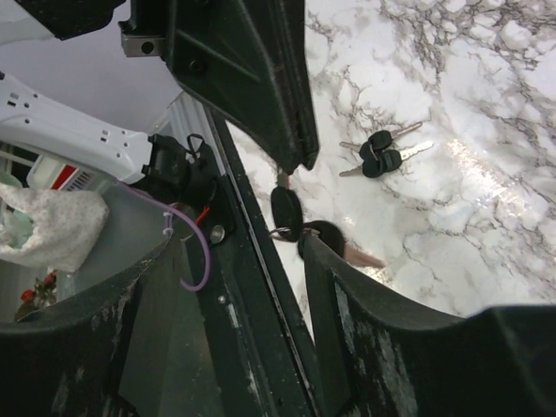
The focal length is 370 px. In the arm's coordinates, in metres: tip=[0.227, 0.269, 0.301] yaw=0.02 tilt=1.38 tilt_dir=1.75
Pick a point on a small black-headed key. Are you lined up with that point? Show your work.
Small black-headed key: at (285, 212)
Spot straight below the gripper: (440, 314)
Gap right in the picture ≈ 0.013 m, after correcting for the viewing angle (in raw pixels, the point is left of the landing spot)
Gap up in the picture ≈ 0.014 m
Picture right, in the arm's axes = (cos(yaw), sin(yaw)) = (cos(0.02), sin(0.02)) = (1.000, 0.020)
Picture up, in the arm's axes = (-sin(yaw), cos(yaw)) = (-0.020, 1.000)
Move = gap right · picture right + gap up · picture up = 0.013 · (1.000, 0.020) + 0.014 · (-0.020, 1.000) = (0.013, 0.014) m
Target = tip + move = (0.227, 0.269) + (0.013, 0.014) = (0.240, 0.283) m
Length of the move = √(0.013² + 0.014²) = 0.019 m
Lined up (within 0.02 m)? 0.019 < 0.02, so yes
